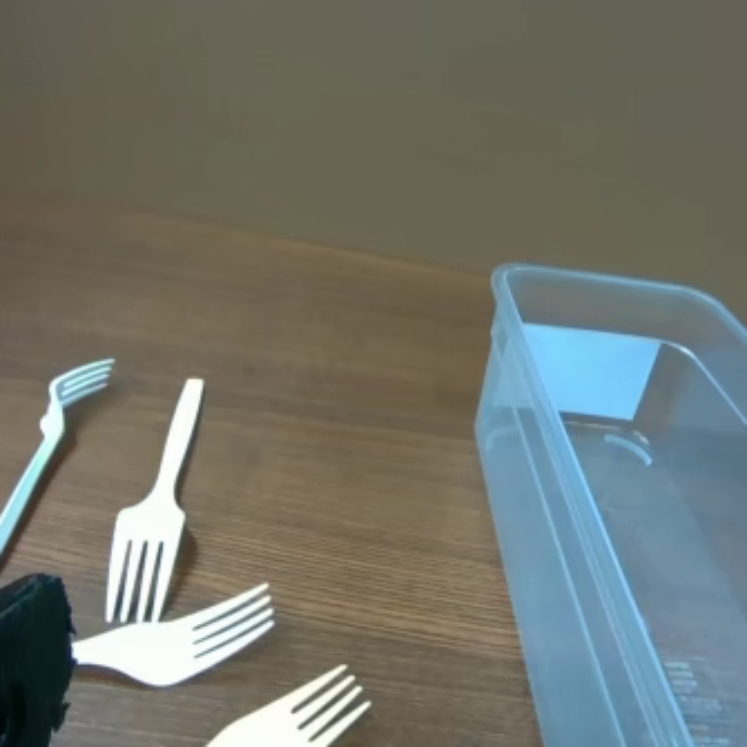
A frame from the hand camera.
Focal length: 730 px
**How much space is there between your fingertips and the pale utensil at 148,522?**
0.254 m

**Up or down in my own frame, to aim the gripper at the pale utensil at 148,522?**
down

